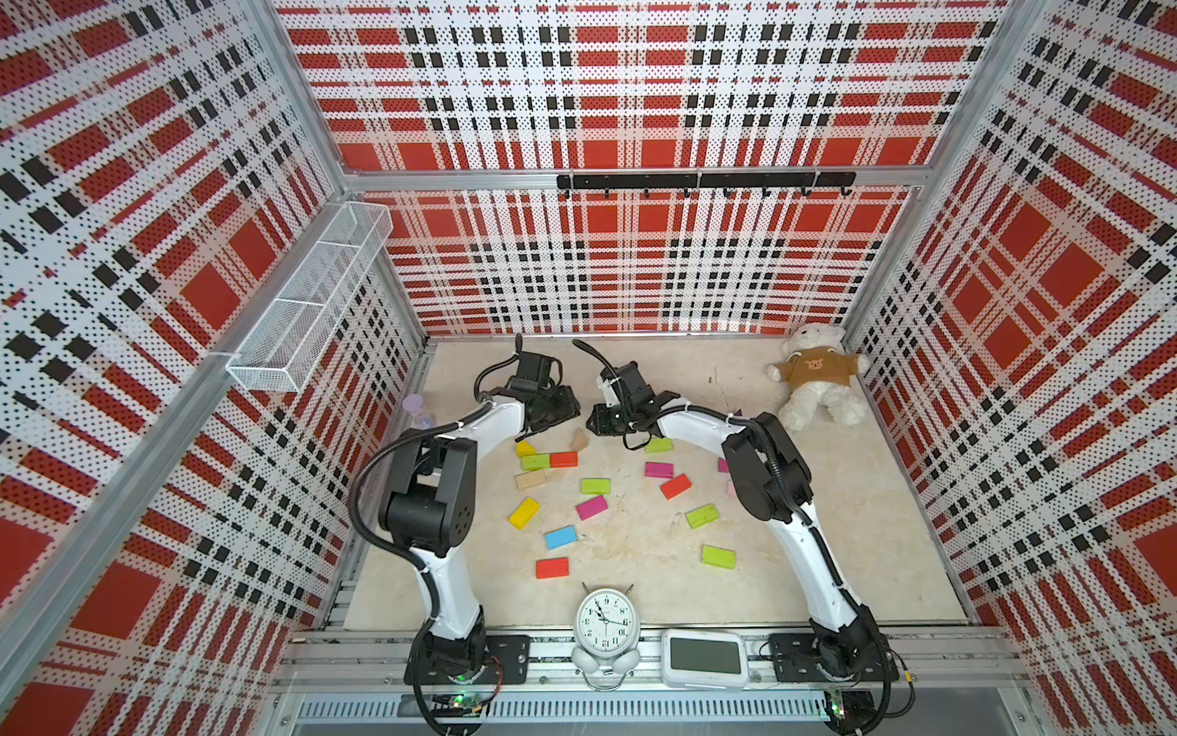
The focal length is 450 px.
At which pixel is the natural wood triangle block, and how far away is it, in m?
(580, 439), 1.028 m
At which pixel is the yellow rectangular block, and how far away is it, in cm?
(524, 512), 91.4 cm
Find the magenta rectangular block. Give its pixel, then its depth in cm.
(586, 510), 91.8 cm
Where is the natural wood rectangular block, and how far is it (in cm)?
(523, 479), 95.9 cm
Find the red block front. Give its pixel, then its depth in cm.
(558, 568), 84.8 cm
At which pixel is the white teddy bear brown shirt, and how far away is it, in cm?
(816, 370), 105.8 cm
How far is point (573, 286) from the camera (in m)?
1.173
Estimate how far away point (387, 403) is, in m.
1.121
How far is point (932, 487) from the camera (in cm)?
94.9
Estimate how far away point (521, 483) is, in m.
0.954
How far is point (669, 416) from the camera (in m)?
0.752
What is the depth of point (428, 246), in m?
1.058
